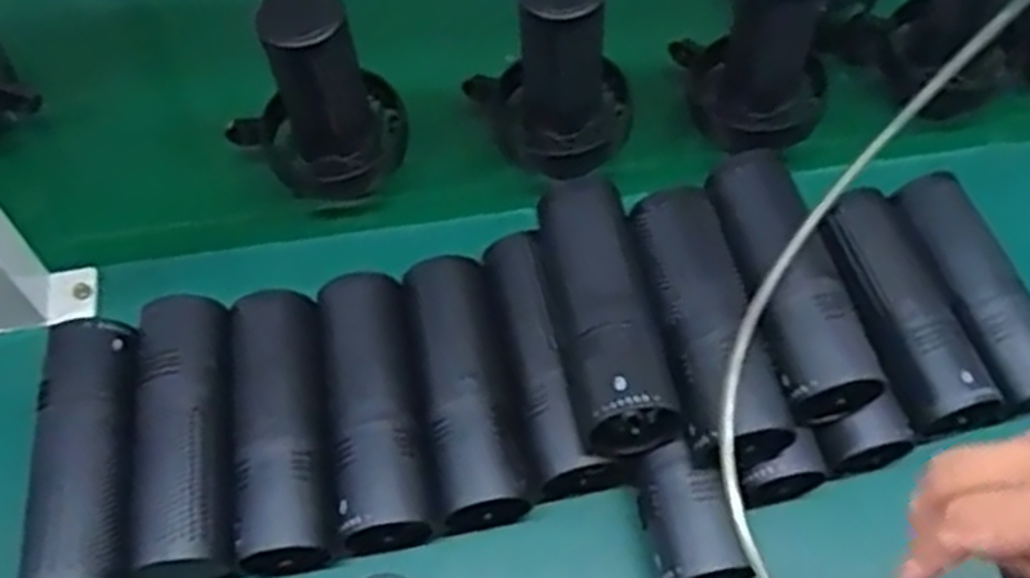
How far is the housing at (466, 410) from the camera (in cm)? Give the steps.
Endpoints: (442, 256), (489, 527)
True span ≈ 16.9 cm
Span in pixels = sqrt((489 - 442)^2 + (527 - 256)^2) = 275 px
Focal length ≈ 970 px
Distance = focal length * true span / span in pixels = 970 * 16.9 / 275 = 59.6 cm
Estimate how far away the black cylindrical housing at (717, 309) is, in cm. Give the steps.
Endpoints: (678, 189), (750, 467)
True span ≈ 16.6 cm
Span in pixels = sqrt((750 - 678)^2 + (467 - 189)^2) = 287 px
Distance = focal length * true span / span in pixels = 970 * 16.6 / 287 = 56.1 cm
